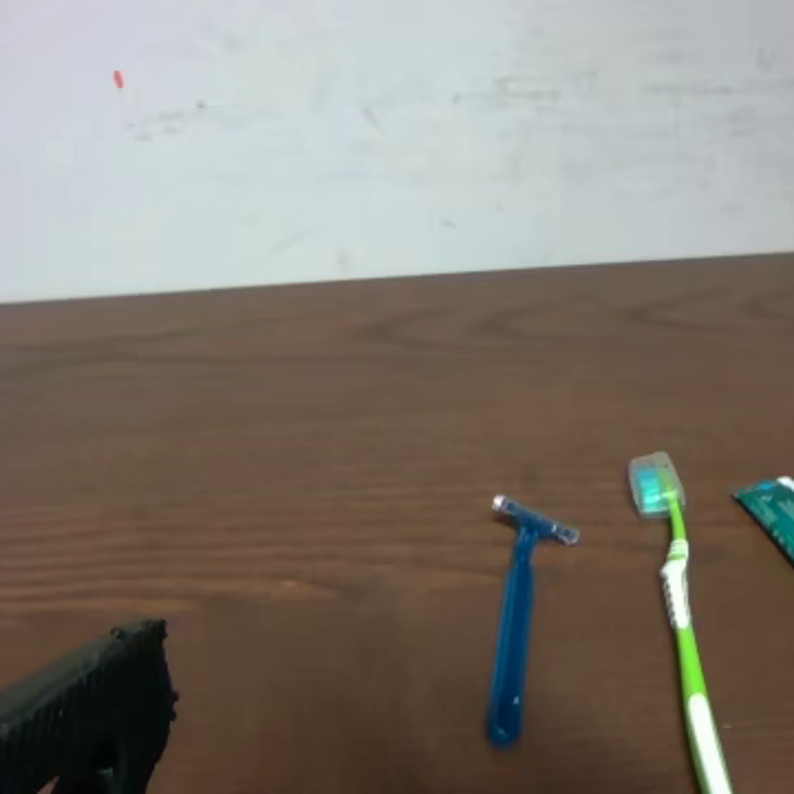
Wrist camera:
[request] Gust hitting the blue razor seen at x=539, y=530 on its outward-facing side: would it move left or right in the photo?
[reply] Left.
[request] Measuring the toothbrush seen at x=656, y=486's sideways offset from the gripper along the camera's left-to-right axis, is it positive or negative?
[reply] Positive.
[request] Relative to the gripper, which way, right or left in the camera view, is the toothbrush seen at x=656, y=486's sideways misalignment?
[reply] Right.
